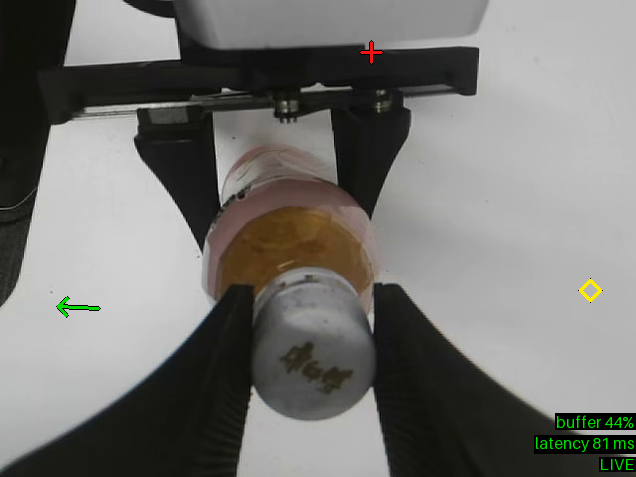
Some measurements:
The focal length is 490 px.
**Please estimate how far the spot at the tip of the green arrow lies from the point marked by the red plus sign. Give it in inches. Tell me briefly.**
Around 10.2 inches, point to point.

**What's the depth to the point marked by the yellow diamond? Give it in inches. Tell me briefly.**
Depth: 14.7 inches.

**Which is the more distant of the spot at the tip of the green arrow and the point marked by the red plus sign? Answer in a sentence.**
The spot at the tip of the green arrow is further away.

